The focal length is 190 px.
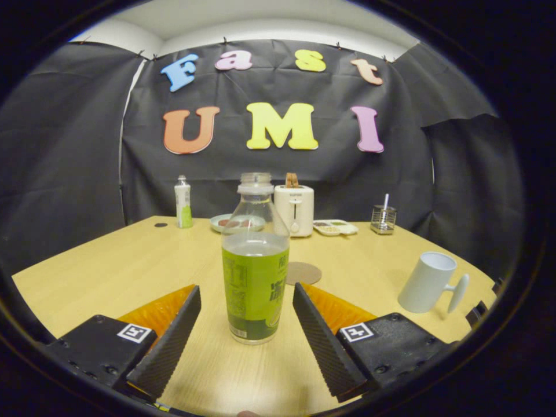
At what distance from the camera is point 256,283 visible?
0.13m

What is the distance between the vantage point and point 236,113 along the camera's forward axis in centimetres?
79.7

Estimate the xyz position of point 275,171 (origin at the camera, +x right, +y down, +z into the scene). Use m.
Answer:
(-0.006, -0.190, 0.832)

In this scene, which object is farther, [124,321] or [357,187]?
[357,187]

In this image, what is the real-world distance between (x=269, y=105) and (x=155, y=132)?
616mm

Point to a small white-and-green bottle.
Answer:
(183,201)

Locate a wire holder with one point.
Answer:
[384,218]

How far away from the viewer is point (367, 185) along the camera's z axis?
0.86 m

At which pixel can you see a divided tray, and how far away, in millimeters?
(334, 227), 624 millimeters

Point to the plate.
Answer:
(222,222)

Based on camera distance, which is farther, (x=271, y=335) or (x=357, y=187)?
(x=357, y=187)

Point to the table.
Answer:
(129, 267)

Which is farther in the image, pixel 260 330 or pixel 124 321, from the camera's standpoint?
pixel 260 330

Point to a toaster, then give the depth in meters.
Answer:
[295, 209], 0.546 meters

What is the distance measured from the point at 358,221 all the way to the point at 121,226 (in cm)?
125.5

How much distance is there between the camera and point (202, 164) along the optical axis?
80.4 cm

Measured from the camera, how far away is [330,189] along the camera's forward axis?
854 millimetres

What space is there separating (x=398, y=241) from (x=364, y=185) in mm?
423

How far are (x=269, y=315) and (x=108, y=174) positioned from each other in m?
1.04

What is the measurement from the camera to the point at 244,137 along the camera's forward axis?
81.2 cm

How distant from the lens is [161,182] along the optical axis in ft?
2.55

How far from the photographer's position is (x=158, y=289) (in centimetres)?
22.2

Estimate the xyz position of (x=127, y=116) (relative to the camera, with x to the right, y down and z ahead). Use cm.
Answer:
(-82.5, -63.0, 66.3)
